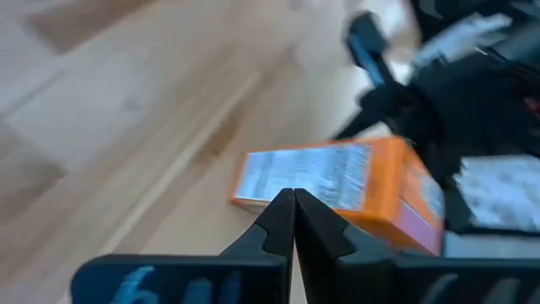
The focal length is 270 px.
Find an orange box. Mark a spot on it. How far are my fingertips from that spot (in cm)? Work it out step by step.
Where the fingertips would meet: at (297, 202), depth: about 11.0 cm
Orange box: at (366, 176), depth: about 12.9 cm
Ahead = object depth - fingertip depth = 12.9 - 11.0 = 1.9 cm
Right of the fingertips: about 3.5 cm
Down from the fingertips: about -0.8 cm
Total distance = sqrt(ahead^2 + right^2 + down^2) = sqrt(1.9^2 + 3.5^2 + (-0.8)^2) = 4.1 cm
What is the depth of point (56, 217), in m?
0.131
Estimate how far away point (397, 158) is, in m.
0.125
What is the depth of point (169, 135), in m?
0.175
